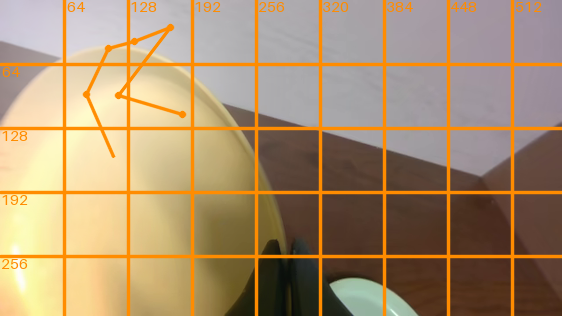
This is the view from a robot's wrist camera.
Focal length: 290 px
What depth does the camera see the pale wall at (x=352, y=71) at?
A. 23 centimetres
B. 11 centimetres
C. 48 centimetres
C.
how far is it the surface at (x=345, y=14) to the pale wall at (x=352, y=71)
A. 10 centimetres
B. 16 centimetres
A.
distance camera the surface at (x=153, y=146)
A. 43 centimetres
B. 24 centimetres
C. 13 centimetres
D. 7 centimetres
C.
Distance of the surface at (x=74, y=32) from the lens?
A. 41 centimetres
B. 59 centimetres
A.
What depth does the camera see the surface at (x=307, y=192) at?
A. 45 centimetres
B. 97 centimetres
A.
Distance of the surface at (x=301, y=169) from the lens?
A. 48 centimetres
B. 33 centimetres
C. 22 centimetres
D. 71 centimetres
A.
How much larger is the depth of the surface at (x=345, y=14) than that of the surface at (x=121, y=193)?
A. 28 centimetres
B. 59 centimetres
A.
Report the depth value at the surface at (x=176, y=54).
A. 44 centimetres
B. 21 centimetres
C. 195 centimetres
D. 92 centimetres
A.
